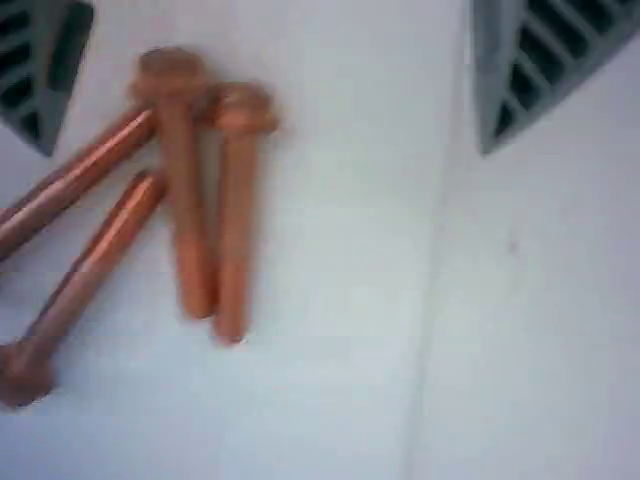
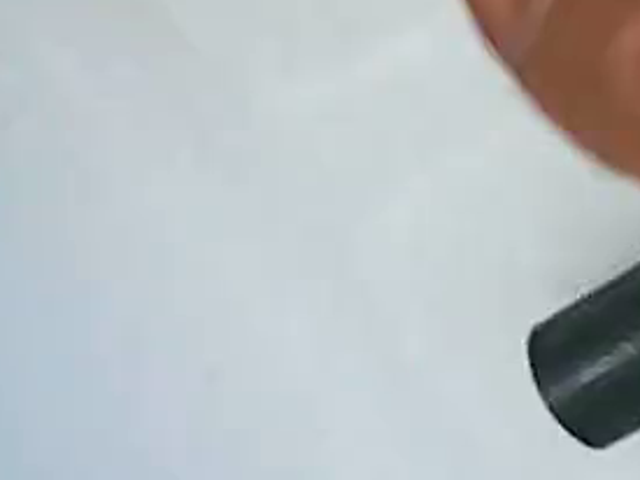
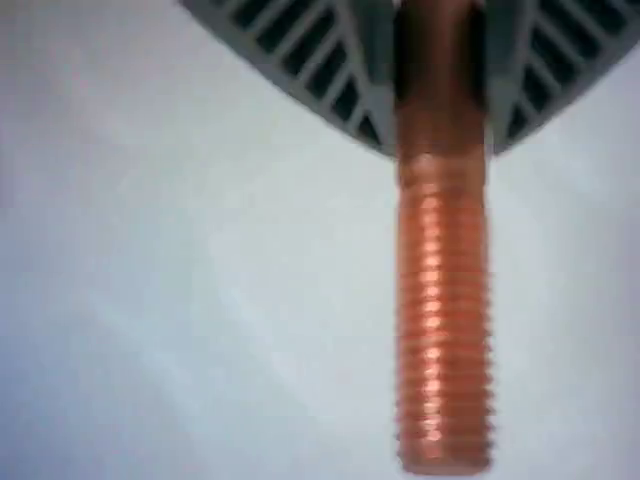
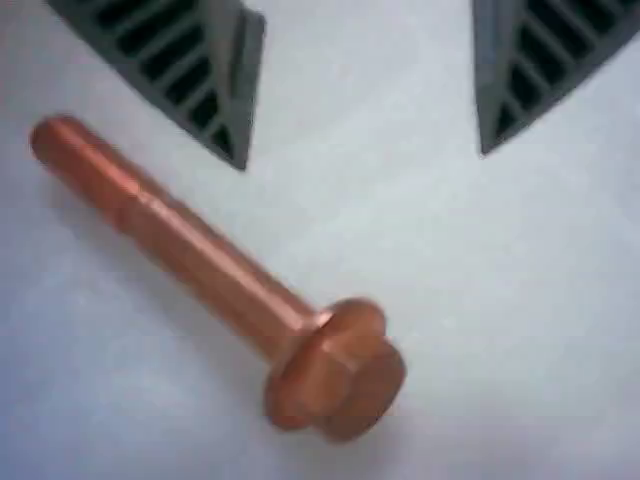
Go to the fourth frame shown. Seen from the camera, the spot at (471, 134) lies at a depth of 5.3 inches.
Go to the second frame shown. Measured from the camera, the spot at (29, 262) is 9.3 inches away.
